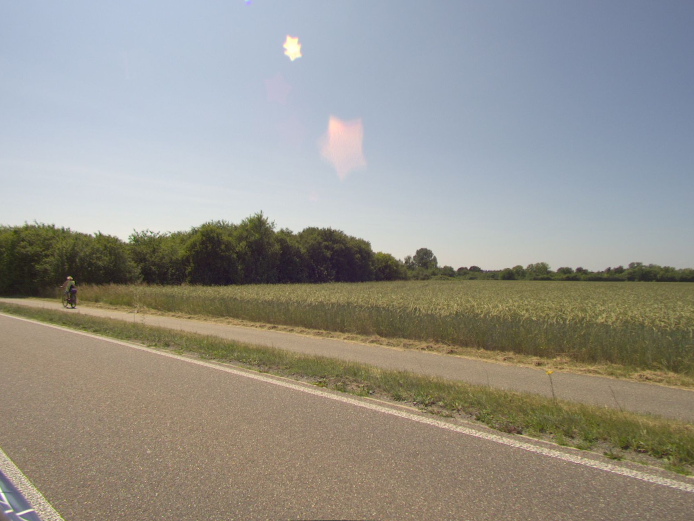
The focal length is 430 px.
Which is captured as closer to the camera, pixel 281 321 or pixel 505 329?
pixel 505 329

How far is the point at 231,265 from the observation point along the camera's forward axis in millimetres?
41413

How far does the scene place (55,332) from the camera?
9.95m

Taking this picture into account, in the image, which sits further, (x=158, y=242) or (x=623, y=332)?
(x=158, y=242)

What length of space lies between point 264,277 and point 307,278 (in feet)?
20.9

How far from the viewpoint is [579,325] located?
10458 mm

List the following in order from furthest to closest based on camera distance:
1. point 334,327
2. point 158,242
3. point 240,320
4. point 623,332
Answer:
point 158,242
point 240,320
point 334,327
point 623,332

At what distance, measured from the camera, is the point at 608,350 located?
31.6ft

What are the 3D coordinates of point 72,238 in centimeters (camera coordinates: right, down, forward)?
(-2173, -171, 3355)

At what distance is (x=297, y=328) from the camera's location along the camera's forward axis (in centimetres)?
1518

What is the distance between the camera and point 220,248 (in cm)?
4172

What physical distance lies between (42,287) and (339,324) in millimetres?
27914

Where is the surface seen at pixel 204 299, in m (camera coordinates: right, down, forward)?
(-6.54, 1.75, 19.73)

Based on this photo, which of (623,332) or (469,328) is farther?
(469,328)

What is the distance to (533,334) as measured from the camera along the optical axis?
10714 mm

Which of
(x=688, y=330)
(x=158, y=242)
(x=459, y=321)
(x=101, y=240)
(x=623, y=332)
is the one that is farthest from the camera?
(x=158, y=242)

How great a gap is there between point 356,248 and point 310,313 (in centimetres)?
3949

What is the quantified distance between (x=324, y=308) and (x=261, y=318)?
3124 millimetres

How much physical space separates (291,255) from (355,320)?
109 ft

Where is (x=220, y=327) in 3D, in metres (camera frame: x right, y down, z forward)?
(-4.59, 2.37, 15.60)

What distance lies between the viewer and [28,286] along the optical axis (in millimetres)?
32388

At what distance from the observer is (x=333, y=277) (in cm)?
4908

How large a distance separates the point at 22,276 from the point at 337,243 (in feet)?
104
